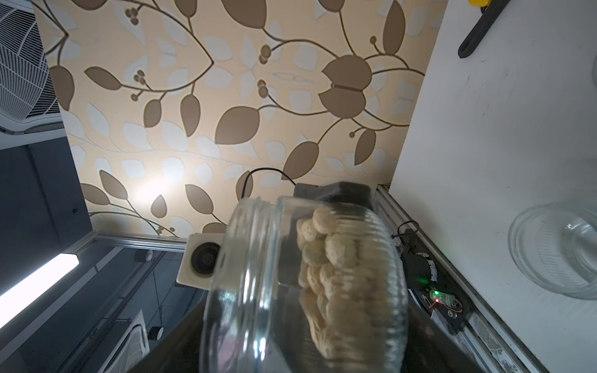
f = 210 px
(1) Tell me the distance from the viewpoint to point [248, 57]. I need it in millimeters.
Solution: 553mm
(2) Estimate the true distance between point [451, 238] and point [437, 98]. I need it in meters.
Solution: 0.282m
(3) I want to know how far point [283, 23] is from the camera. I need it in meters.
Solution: 0.526m
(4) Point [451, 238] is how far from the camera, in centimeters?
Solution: 38.6cm
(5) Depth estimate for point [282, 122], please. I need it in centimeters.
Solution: 62.3cm
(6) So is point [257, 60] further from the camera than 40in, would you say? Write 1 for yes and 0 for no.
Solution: 0
